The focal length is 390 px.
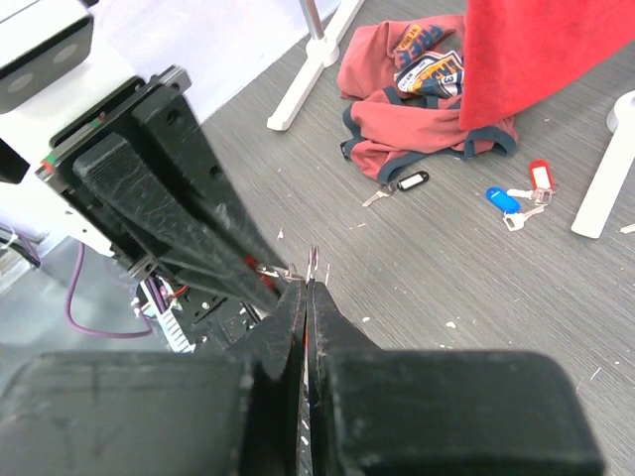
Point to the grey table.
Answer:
(476, 288)

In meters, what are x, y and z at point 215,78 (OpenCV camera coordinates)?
(-0.195, -0.331, 0.784)

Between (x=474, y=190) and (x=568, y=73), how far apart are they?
170mm

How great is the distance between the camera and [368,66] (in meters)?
0.586

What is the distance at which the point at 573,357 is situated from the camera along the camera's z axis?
42.4 centimetres

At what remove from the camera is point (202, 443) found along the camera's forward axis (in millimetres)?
30

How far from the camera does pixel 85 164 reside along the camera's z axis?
5.88 inches

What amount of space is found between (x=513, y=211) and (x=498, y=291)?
0.108 m

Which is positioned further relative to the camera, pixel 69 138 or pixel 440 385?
pixel 69 138

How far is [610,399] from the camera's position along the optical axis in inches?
15.76

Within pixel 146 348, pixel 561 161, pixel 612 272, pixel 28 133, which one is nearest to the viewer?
pixel 28 133

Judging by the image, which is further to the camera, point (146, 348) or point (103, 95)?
point (146, 348)

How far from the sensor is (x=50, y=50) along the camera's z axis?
126 millimetres

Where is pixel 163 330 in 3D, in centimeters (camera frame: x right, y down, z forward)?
(-23.3, 13.8, 60.7)

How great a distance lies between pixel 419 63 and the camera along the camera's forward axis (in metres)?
0.571

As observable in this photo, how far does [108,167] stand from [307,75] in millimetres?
606

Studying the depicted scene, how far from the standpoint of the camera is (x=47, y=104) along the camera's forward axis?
0.511ft
